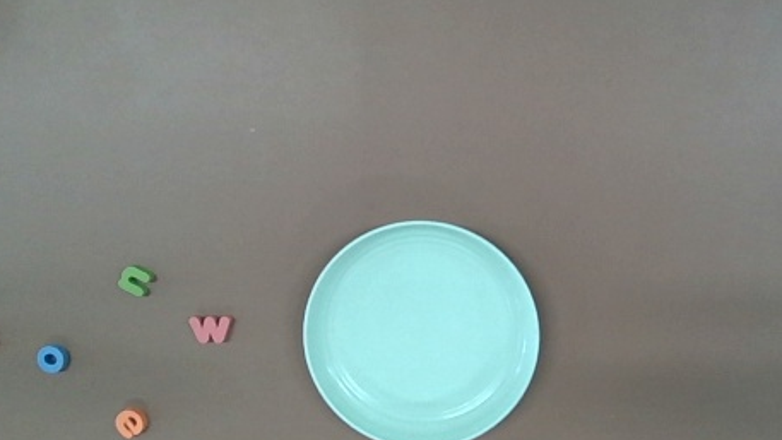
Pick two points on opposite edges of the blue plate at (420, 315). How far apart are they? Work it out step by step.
Real span ≈ 19.7 cm
Edges: (303, 335), (538, 335)
Span in the image = 538 − 303 = 235 px
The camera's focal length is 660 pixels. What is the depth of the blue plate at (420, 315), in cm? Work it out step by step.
Depth = focal length × real span ÷ span in the image = 660 × 19.7 ÷ 235 = 55.3 cm
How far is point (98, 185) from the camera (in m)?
0.575
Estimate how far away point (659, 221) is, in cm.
55.4
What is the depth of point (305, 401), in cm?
59.4
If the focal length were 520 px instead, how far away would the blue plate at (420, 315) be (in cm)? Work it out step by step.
Depth = focal length × real span ÷ span in the image = 520 × 19.7 ÷ 235 = 43.6 cm
